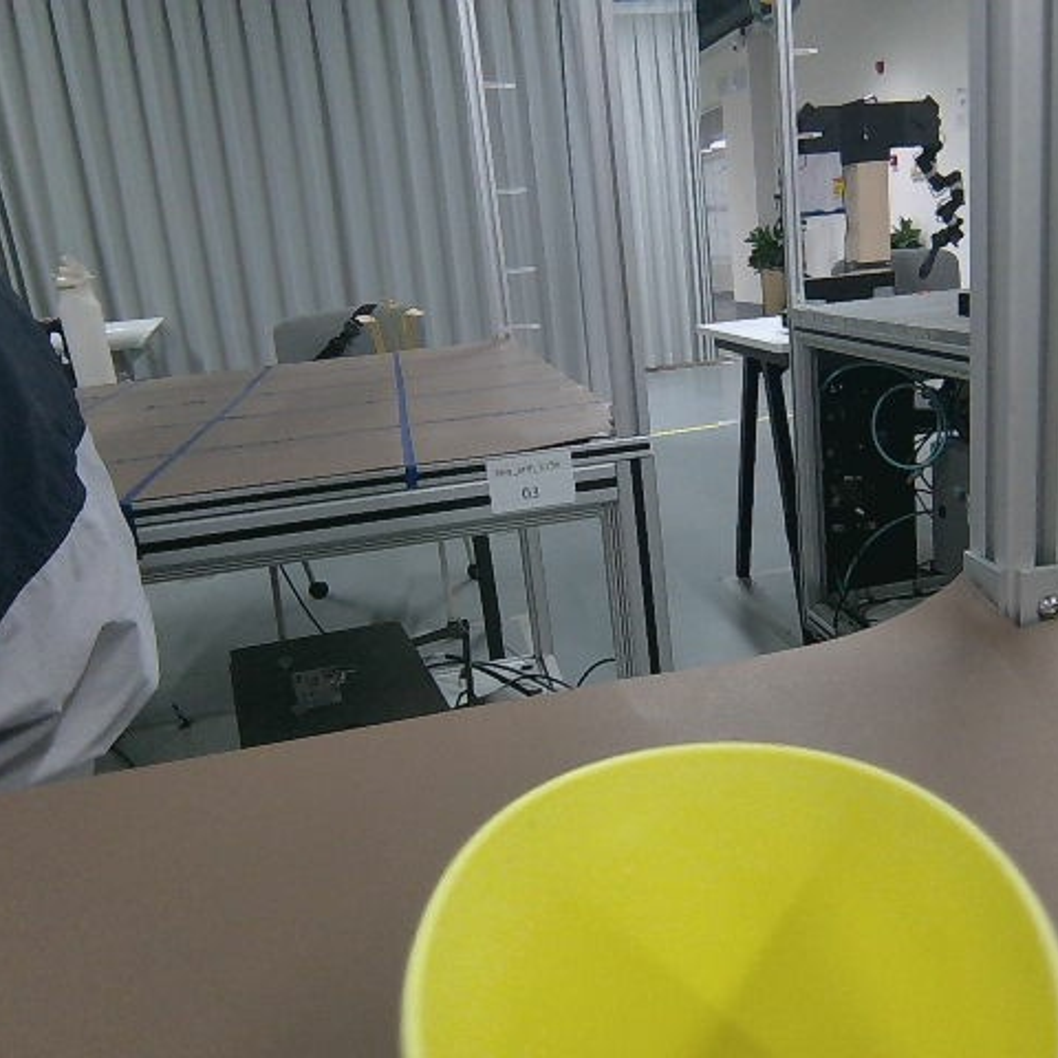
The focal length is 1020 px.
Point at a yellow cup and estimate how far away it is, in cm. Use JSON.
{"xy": [732, 898], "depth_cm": 19.0}
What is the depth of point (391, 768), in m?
0.34
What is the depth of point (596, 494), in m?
0.98
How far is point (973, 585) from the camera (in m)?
0.40
